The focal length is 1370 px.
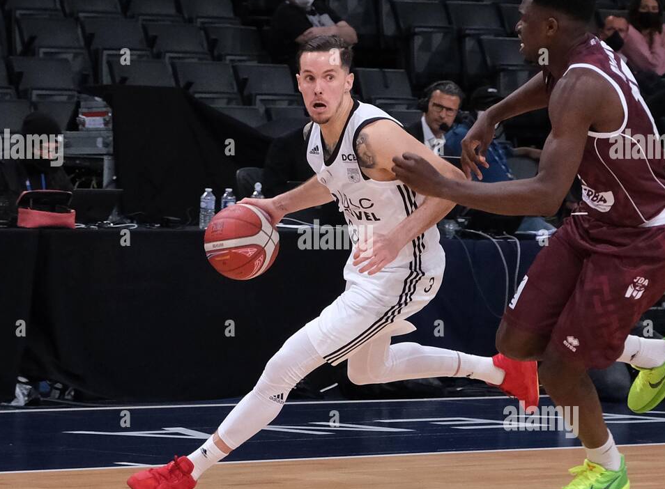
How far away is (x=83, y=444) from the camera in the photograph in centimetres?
621

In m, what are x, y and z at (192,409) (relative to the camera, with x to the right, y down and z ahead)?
(-0.78, 0.92, 7.58)

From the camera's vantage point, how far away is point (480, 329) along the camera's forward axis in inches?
340

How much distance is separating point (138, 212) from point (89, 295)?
134cm

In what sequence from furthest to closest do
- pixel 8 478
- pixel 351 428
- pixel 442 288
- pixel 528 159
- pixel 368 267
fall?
pixel 528 159 → pixel 442 288 → pixel 351 428 → pixel 8 478 → pixel 368 267

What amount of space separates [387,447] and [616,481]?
6.38 ft

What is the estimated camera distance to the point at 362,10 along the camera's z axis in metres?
12.4

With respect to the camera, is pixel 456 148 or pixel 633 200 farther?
pixel 456 148

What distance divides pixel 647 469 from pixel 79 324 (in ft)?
11.3

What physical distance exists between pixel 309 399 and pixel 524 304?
3.92m

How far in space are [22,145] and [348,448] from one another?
2992 millimetres

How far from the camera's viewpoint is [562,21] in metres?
4.27

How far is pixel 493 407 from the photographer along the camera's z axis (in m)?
7.84

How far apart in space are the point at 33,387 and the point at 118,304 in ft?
2.18

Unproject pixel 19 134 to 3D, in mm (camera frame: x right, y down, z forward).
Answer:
(-1861, -653, 8159)

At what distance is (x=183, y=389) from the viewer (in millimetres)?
7889

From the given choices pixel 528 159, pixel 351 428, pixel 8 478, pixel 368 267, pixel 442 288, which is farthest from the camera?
pixel 528 159

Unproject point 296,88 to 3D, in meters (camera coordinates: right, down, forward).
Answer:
(-0.30, -1.29, 11.31)

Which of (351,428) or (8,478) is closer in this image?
(8,478)

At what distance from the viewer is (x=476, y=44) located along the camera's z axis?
1207 centimetres

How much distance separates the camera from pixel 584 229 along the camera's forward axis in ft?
14.5

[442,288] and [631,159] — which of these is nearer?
[631,159]

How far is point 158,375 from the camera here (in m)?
7.82
